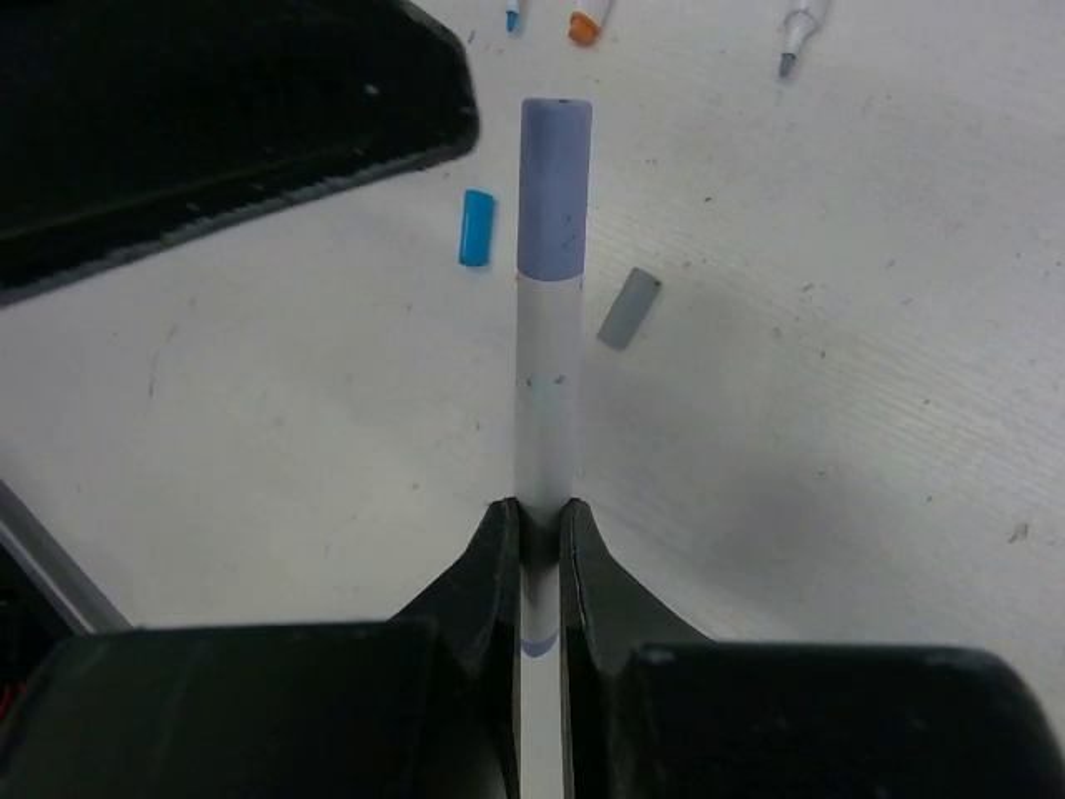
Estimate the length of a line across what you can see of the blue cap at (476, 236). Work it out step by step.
Physical size ≈ 3.1 cm
Endpoints: (473, 264), (481, 191)
Size in the image = √((481 − 473)² + (264 − 191)²) = 73 px
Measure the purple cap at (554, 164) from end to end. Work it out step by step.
Physical size ≈ 2.9 cm
Endpoints: (550, 280), (557, 101)
Size in the image = √((557 − 550)² + (280 − 101)²) = 179 px
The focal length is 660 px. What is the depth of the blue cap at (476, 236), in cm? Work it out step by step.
Distance from the camera = focal length × physical size / size in the image = 660 × 3.1 / 73 = 28.0 cm
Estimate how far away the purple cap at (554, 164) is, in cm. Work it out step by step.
Distance from the camera = focal length × physical size / size in the image = 660 × 2.9 / 179 = 10.7 cm
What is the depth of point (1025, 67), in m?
0.207
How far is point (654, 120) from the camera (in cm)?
25.5
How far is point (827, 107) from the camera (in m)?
0.230
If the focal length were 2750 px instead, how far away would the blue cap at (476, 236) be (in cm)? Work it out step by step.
Distance from the camera = focal length × physical size / size in the image = 2750 × 3.1 / 73 = 116.8 cm
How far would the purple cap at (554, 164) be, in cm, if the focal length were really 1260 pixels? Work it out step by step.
Distance from the camera = focal length × physical size / size in the image = 1260 × 2.9 / 179 = 20.4 cm
